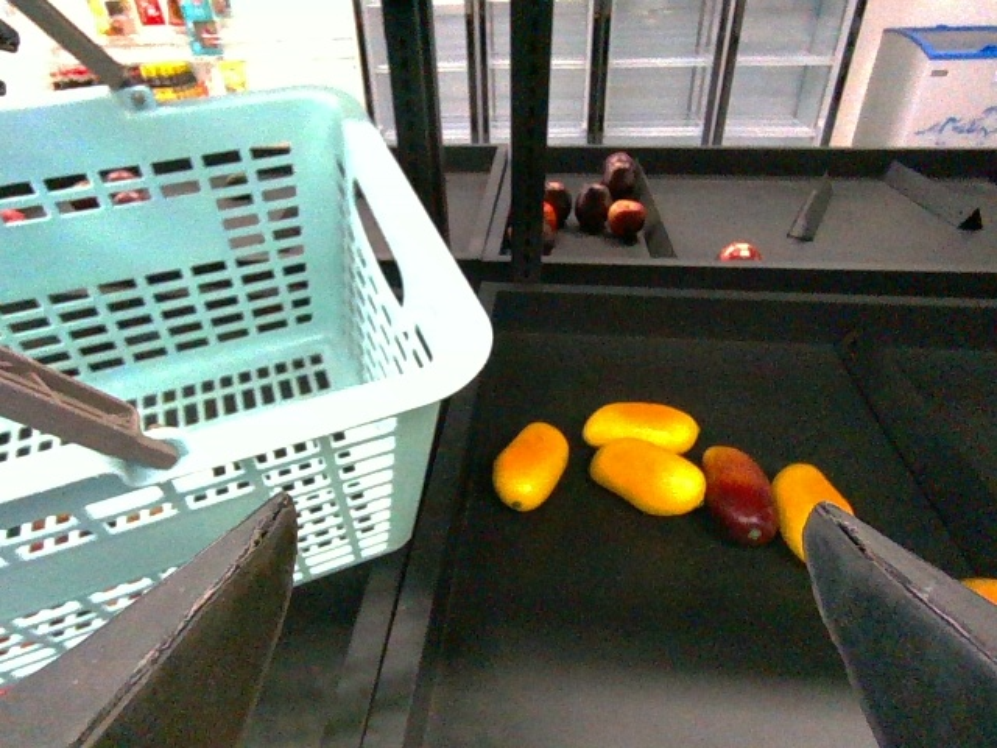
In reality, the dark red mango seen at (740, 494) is 6.2 cm wide.
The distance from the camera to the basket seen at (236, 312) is 46.1 cm.
